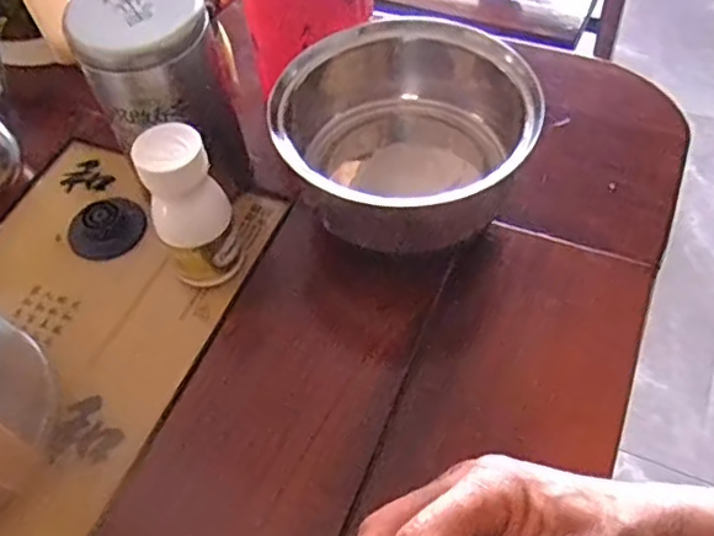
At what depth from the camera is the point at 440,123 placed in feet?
1.680

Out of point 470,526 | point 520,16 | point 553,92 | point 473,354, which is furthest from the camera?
point 520,16

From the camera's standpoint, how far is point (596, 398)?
0.456 m

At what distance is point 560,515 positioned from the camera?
0.298m

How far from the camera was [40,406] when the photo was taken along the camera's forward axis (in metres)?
0.413

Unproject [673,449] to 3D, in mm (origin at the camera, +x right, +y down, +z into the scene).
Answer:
(493, 282, 1101)

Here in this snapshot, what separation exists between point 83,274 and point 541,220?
31.9 centimetres

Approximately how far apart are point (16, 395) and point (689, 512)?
13.99 inches

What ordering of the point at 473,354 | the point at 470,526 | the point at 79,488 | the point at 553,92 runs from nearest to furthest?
the point at 470,526 < the point at 79,488 < the point at 473,354 < the point at 553,92

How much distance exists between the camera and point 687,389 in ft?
3.819

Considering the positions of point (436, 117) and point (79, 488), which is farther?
point (436, 117)

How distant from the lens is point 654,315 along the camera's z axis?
122.3 centimetres

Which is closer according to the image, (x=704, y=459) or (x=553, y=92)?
(x=553, y=92)

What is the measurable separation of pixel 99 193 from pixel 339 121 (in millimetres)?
192

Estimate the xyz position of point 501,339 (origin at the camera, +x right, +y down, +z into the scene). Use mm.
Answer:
(96, 48, 470)

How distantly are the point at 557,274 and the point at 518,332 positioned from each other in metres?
0.046

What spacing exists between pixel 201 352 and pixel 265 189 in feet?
0.451

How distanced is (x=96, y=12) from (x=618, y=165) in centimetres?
36.5

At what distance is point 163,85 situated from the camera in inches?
16.82

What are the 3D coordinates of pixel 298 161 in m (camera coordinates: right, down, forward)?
(-0.034, -0.062, 0.414)

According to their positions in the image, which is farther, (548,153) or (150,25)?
(548,153)

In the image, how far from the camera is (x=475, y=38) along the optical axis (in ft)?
1.553

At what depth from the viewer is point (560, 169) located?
50.9cm
